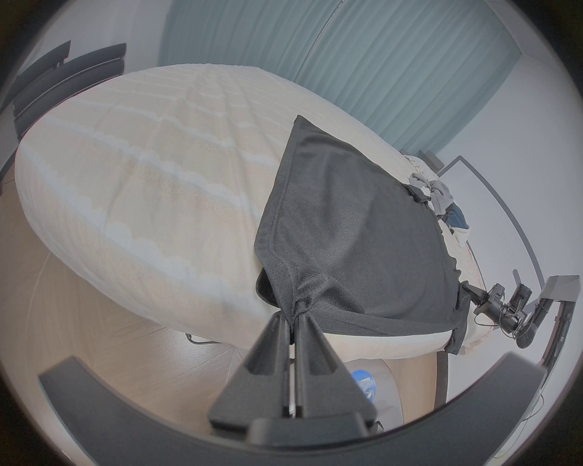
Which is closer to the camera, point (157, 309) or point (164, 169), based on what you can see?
point (157, 309)

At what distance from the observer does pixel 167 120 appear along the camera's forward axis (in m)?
0.150

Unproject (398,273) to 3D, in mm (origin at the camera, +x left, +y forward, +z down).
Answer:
(-149, 189, 56)

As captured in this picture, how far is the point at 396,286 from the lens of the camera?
0.571ft

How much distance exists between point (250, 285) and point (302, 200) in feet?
0.347

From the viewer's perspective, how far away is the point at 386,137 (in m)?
1.356

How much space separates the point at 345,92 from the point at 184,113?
1.584 m

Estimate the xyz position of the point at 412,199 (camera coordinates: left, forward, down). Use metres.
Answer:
(-0.391, 0.422, -0.105)

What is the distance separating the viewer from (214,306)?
0.095 metres

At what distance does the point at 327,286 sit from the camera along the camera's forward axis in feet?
0.390

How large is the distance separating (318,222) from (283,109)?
35.5cm

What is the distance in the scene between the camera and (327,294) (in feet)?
0.396

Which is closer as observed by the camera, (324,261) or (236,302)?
(236,302)

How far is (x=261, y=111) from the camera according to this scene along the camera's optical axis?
0.275 meters

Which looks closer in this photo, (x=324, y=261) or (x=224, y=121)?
(x=324, y=261)

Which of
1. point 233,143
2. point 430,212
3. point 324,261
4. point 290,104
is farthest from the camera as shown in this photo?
point 430,212

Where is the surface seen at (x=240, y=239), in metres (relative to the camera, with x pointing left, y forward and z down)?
(0.039, 0.121, 0.006)

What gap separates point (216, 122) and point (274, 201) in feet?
0.541

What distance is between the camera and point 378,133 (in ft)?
4.417

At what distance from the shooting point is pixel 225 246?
113 millimetres

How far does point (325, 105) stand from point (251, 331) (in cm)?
100.9

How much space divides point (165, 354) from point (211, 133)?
54.2cm

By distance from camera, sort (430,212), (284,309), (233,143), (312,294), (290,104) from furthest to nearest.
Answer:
(430,212), (290,104), (233,143), (312,294), (284,309)
